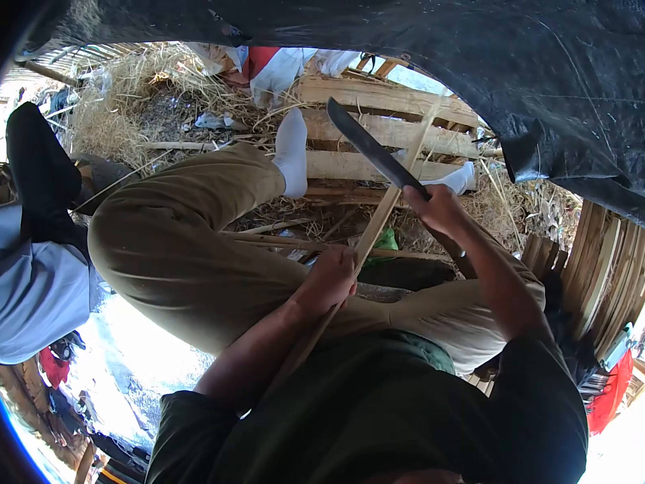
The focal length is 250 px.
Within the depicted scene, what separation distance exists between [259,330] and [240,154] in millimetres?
374

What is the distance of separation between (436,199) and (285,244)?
52.0 centimetres

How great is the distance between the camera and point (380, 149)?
44.1 cm

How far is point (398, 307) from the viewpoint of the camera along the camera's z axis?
448 mm

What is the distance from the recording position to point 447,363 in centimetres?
38.6

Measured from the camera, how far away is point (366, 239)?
414mm

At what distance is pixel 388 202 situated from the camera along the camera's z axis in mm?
451

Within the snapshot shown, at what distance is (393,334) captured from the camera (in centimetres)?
37.4

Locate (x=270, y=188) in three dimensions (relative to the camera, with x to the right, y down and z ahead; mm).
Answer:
(-119, -120, 542)

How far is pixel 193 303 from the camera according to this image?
0.994ft

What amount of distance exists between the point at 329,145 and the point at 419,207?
47.2cm

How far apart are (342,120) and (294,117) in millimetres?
239

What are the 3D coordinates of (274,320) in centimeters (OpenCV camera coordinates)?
(-6.5, 10.4, 31.6)

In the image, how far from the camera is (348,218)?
103.4cm

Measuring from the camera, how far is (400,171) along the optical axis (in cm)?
44.6

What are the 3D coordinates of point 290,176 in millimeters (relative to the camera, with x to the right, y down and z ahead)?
(-81, -159, 585)

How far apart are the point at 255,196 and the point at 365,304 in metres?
0.31

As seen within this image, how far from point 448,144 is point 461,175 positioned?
0.417ft
